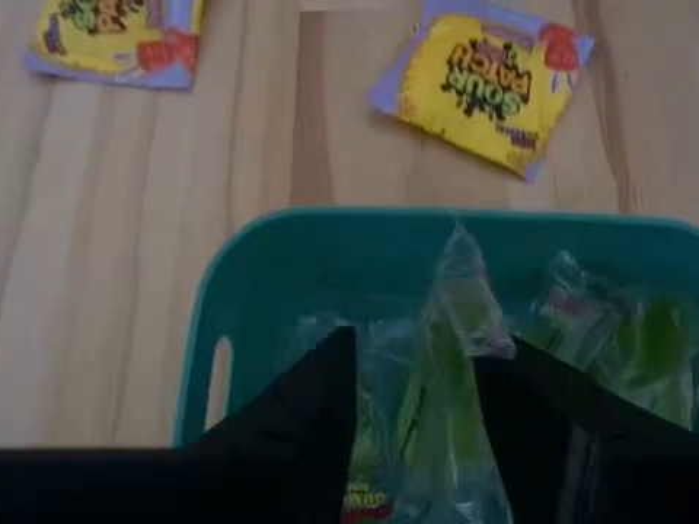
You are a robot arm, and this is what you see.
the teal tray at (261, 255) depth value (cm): 13.9
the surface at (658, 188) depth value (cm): 19.2
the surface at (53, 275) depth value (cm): 19.7
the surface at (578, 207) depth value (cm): 19.2
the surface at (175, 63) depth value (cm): 22.2
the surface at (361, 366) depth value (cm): 16.5
